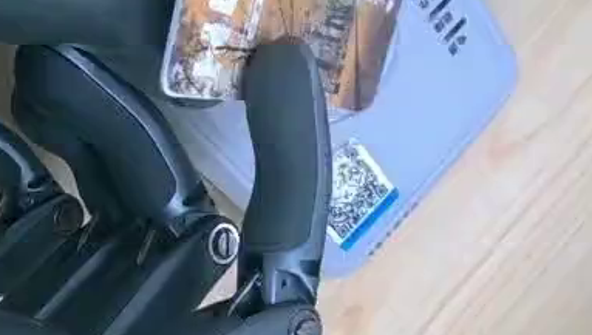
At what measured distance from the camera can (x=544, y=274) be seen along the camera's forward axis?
0.282 meters

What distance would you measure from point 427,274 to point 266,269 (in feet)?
0.460

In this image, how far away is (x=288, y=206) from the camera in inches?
4.87

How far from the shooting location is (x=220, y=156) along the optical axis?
0.169 m

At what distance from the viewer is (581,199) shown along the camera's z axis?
28.0cm

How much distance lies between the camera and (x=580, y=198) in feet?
0.917

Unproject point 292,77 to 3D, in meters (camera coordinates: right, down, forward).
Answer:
(-0.001, -0.016, 0.124)

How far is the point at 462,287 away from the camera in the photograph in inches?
10.26

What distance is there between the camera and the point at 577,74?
259 millimetres

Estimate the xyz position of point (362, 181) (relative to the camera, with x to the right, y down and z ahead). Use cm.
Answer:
(1.8, 0.4, 18.5)

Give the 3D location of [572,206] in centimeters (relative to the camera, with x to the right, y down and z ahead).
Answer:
(11.3, 1.6, 27.8)

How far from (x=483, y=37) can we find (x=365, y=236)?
0.213ft

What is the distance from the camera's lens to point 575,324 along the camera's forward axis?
0.302 metres

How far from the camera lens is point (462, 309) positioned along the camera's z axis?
26.4 cm
